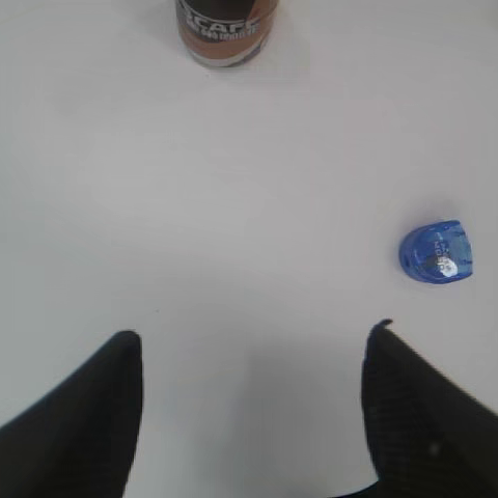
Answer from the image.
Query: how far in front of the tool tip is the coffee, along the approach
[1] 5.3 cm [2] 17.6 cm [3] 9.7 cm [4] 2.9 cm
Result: 2
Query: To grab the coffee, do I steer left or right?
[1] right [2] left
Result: 2
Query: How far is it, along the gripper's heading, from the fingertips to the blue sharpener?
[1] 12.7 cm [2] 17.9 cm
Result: 2
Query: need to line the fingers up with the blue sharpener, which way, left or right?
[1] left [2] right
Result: 2
